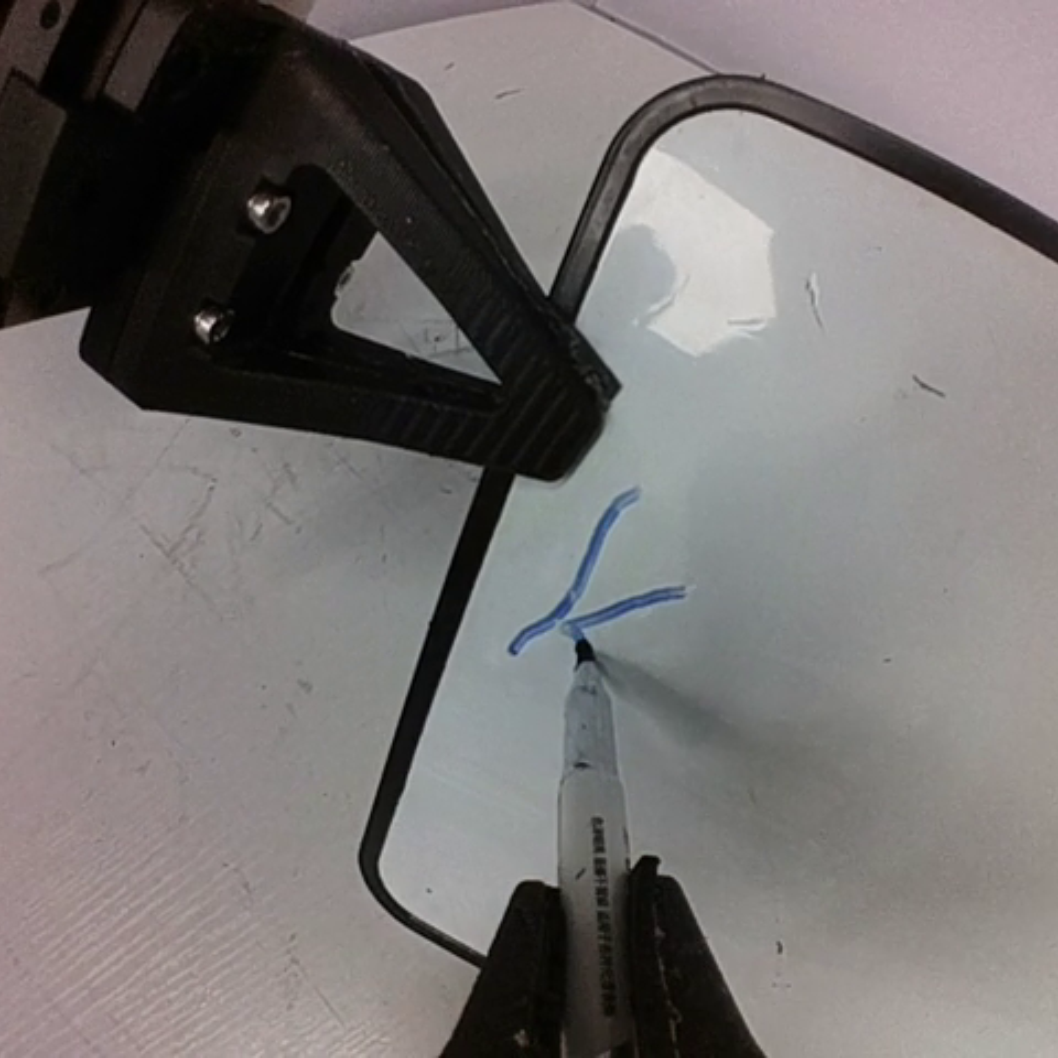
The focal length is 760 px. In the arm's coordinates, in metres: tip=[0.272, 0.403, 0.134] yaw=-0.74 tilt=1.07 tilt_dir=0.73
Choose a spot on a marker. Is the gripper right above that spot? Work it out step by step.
Marker: pixel (591, 787)
Where the gripper would land: (608, 915)
Error right in the image ≈ -0.003 m
Error up in the image ≈ 0.016 m
Image right, in the arm's axes = (cos(yaw), sin(yaw)) = (cos(-0.74), sin(-0.74)) = (0.738, -0.674)
Image up, in the arm's axes = (-sin(yaw), cos(yaw)) = (0.674, 0.738)
Move = error right · image right + error up · image up = -0.003 · (0.738, -0.674) + 0.016 · (0.674, 0.738) = (0.009, 0.014) m
New position = tip + move = (0.272, 0.403) + (0.009, 0.014) = (0.281, 0.417) m
Length of the move = √(0.009² + 0.014²) = 0.017 m
Lined up (within 0.02 m)? 0.017 < 0.02, so yes
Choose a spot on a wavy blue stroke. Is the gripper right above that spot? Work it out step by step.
Wavy blue stroke: pixel (631, 497)
Where the gripper would land: (608, 915)
Error right in the image ≈ 0.003 m
Error up in the image ≈ 0.062 m
Image right, in the arm's axes = (cos(yaw), sin(yaw)) = (cos(-0.74), sin(-0.74)) = (0.738, -0.674)
Image up, in the arm's axes = (-sin(yaw), cos(yaw)) = (0.674, 0.738)
Move = error right · image right + error up · image up = 0.003 · (0.738, -0.674) + 0.062 · (0.674, 0.738) = (0.044, 0.044) m
New position = tip + move = (0.272, 0.403) + (0.044, 0.044) = (0.316, 0.447) m
Length of the move = √(0.044² + 0.044²) = 0.062 m
Lined up (within 0.02 m)? 0.062 ≥ 0.02, so no
